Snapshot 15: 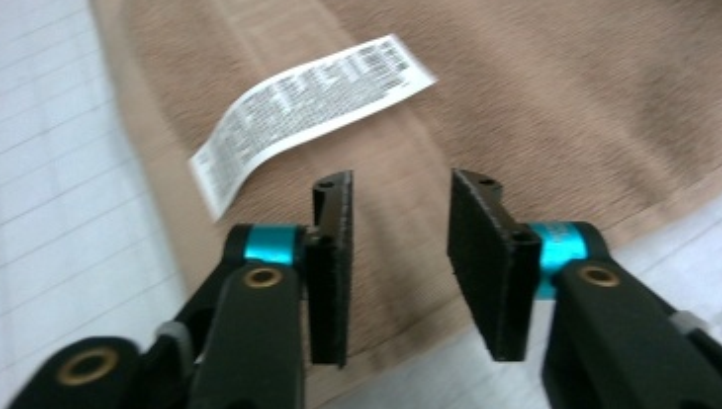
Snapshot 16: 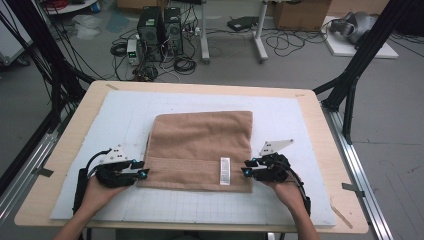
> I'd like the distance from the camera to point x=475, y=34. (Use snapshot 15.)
The depth is 17.1 centimeters.
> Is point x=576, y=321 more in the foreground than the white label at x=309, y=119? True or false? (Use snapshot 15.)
true
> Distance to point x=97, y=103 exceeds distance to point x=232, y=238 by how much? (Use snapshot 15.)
10.9 centimeters behind.
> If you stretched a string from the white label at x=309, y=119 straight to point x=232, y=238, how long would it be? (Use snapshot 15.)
I'd say 8.3 centimeters.
